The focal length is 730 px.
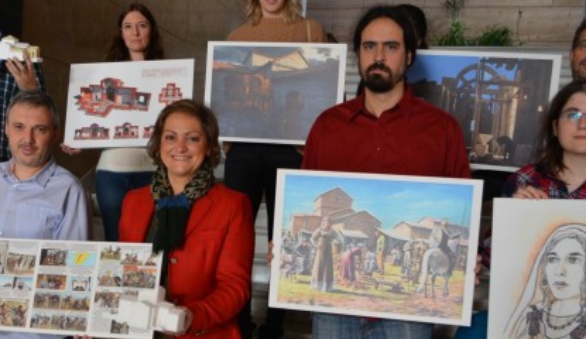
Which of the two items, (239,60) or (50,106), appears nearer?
(50,106)

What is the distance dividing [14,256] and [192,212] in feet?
2.09

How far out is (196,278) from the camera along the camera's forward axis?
2.36m

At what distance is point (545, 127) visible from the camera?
7.94 ft

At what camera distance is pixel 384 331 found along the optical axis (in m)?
2.36

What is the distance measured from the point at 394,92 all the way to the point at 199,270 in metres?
0.89

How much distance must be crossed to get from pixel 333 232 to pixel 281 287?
0.24 m

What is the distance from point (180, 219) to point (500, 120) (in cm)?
153

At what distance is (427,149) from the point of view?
2485 mm

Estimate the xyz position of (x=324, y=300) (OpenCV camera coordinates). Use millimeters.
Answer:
(97, 409, 2297)

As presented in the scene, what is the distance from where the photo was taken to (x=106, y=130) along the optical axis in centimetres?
343

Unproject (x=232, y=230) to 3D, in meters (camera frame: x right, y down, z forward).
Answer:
(-0.20, 0.20, 2.39)

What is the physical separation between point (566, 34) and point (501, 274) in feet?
35.9

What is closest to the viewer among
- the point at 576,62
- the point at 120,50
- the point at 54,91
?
the point at 576,62

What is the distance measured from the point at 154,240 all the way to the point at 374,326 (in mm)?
765

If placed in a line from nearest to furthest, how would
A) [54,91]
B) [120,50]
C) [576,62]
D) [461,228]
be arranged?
[461,228] → [576,62] → [120,50] → [54,91]

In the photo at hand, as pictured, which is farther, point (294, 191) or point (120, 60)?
point (120, 60)

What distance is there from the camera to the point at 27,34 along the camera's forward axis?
5.25 meters

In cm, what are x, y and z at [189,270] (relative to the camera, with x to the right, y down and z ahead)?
(-34, 33, 236)

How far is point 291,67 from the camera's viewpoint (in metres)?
3.32

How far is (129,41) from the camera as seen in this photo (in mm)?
3628

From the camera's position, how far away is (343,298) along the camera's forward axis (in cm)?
229

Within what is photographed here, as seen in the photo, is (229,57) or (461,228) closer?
(461,228)
